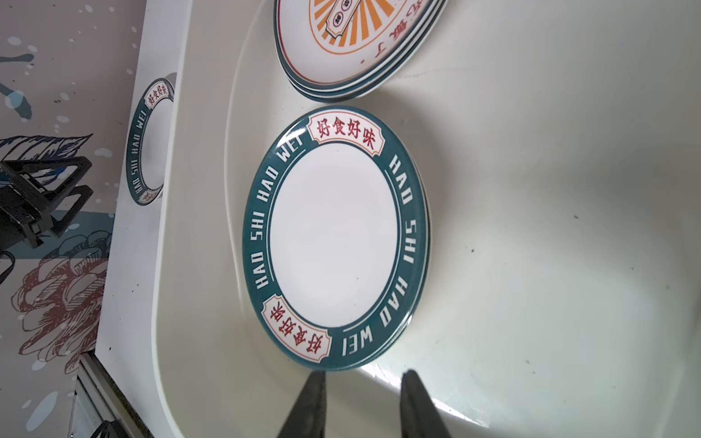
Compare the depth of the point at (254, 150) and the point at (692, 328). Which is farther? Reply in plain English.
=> Between the point at (254, 150) and the point at (692, 328), the greater distance from the camera belongs to the point at (254, 150).
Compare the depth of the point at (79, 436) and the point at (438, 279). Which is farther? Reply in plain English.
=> Between the point at (79, 436) and the point at (438, 279), the greater distance from the camera belongs to the point at (79, 436).
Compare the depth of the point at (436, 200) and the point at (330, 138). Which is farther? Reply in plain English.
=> Between the point at (436, 200) and the point at (330, 138), the greater distance from the camera belongs to the point at (330, 138).
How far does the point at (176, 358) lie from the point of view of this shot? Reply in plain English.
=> From where the picture was taken, the point at (176, 358) is about 0.250 m away.
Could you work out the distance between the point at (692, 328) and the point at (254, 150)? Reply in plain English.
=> The segment joining the point at (692, 328) and the point at (254, 150) has a length of 0.313 m.
